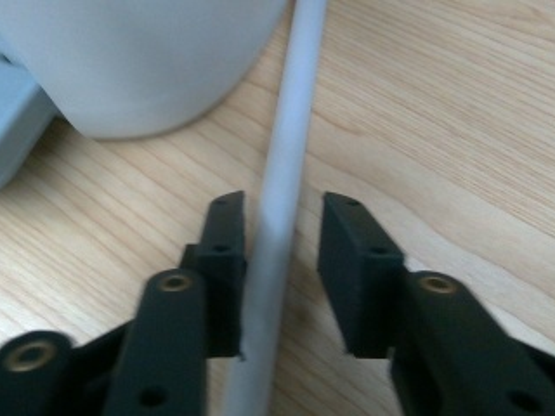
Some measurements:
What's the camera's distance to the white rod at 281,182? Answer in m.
0.100 m, roughly.
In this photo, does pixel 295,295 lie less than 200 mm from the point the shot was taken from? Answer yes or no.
yes
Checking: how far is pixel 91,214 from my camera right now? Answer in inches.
The camera is 4.4 in from pixel 91,214.
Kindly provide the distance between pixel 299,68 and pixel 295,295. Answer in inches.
Estimated: 3.1 in.
